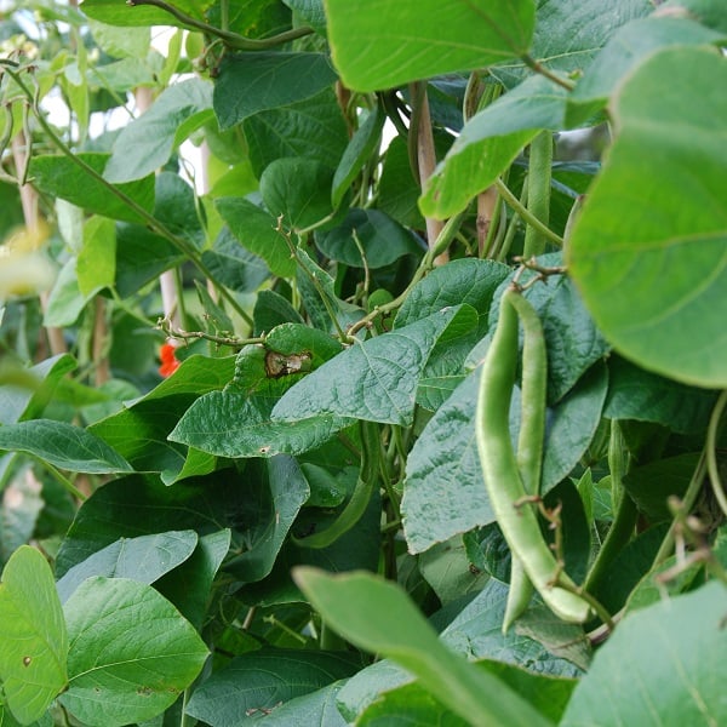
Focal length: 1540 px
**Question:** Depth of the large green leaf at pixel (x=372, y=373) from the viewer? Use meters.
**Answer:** ~1.003 m

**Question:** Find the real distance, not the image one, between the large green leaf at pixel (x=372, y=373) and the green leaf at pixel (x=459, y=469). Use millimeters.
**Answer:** ~143 mm

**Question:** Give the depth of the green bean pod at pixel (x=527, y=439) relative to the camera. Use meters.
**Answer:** ~0.839 m

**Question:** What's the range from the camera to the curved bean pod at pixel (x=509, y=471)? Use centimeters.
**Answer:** ~82.2 cm

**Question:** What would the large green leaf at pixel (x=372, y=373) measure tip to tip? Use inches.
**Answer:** ~5.6 in

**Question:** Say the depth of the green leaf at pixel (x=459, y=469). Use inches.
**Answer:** ~34.6 in

